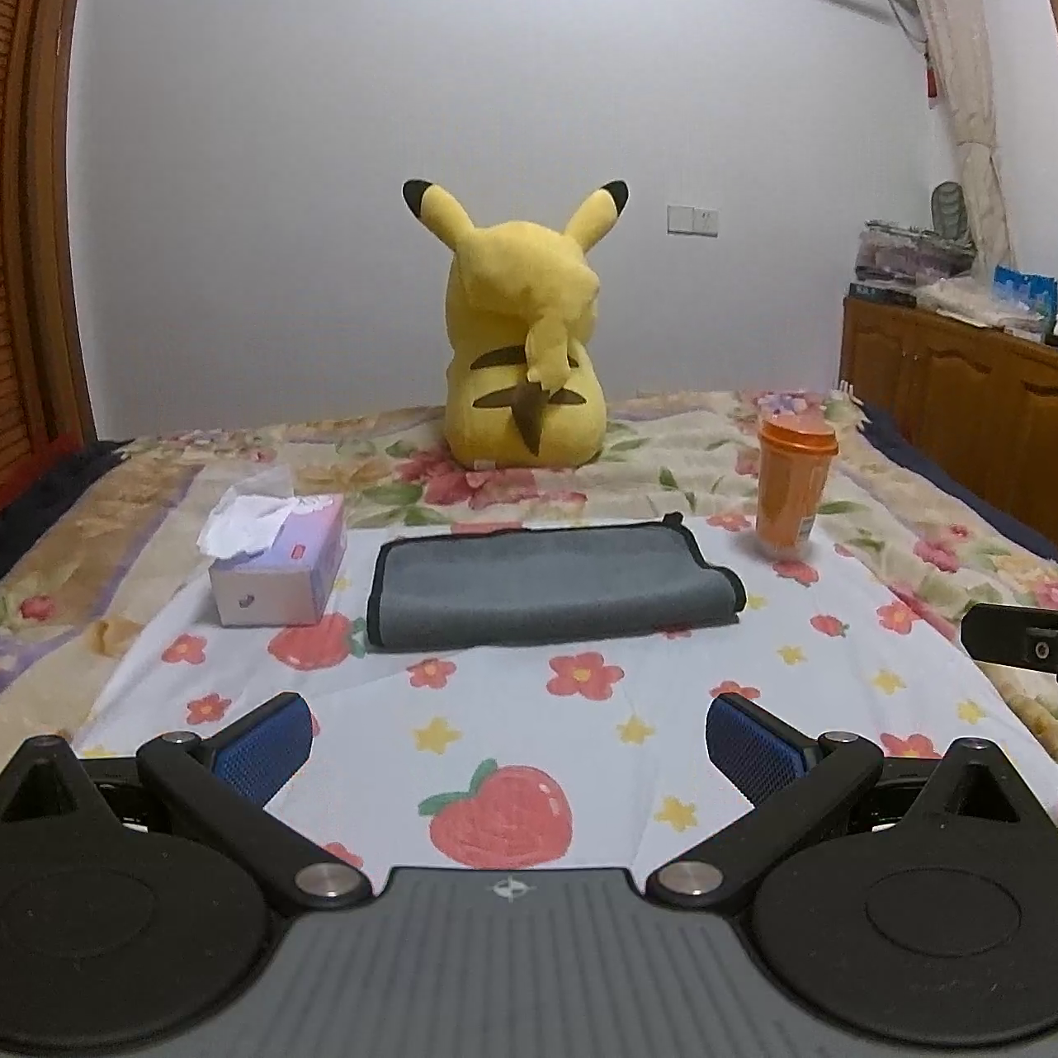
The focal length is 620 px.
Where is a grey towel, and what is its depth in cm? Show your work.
Pixel: (550, 588)
Edge pixels: (368, 601), (728, 568)
Span in the image = √((728 − 368)² + (601 − 568)²) = 362 px
Physical span ≈ 29.8 cm
Distance = focal length × physical span ÷ span in the image = 620 × 29.8 ÷ 362 = 51.0 cm
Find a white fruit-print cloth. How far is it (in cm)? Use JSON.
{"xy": [507, 727], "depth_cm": 38.0}
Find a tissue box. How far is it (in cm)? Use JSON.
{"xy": [281, 564], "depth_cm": 46.0}
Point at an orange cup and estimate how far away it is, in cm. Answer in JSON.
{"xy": [793, 488], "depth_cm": 54.3}
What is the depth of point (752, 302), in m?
1.772
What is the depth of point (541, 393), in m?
0.782
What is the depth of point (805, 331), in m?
1.823
